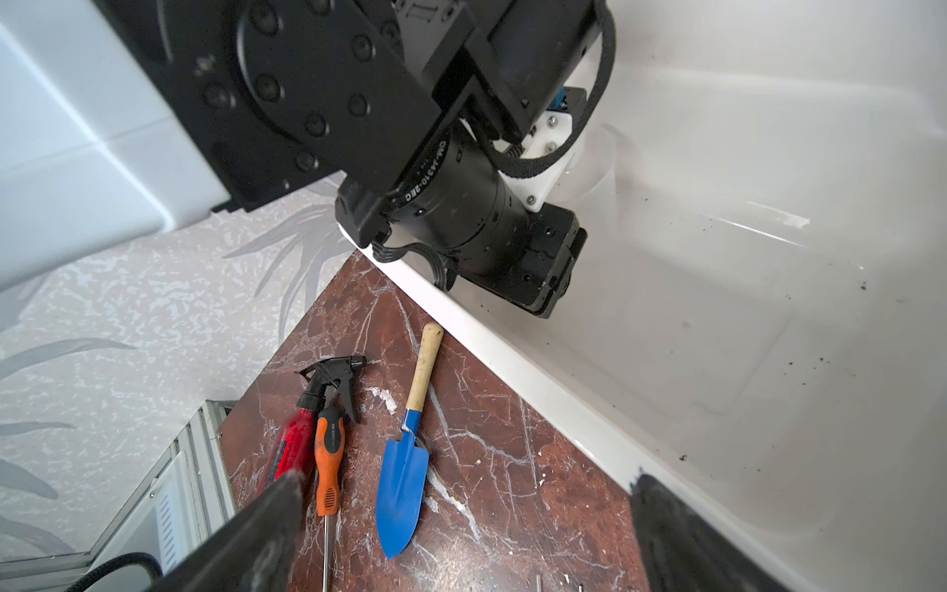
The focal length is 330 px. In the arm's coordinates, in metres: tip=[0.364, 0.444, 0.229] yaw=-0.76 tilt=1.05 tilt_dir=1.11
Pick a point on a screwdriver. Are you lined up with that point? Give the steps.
Screwdriver: at (330, 430)
Spot straight below the gripper: (585, 493)
Offset right in the image ≈ -0.257 m
Offset up in the image ≈ 0.062 m
Image right, in the arm's axes = (cos(yaw), sin(yaw)) = (cos(-0.76), sin(-0.76)) = (0.725, -0.689)
Image up, in the arm's axes = (-sin(yaw), cos(yaw)) = (0.689, 0.725)
Move = offset right * image right + offset up * image up = -0.257 * (0.725, -0.689) + 0.062 * (0.689, 0.725) = (-0.144, 0.222) m
Target = tip + move = (0.364, 0.444) + (-0.144, 0.222) = (0.220, 0.666) m
Distance to move = sqrt((-0.144)^2 + 0.222^2) = 0.265 m
Lined up (within 0.02 m)? 0.265 >= 0.02, so no
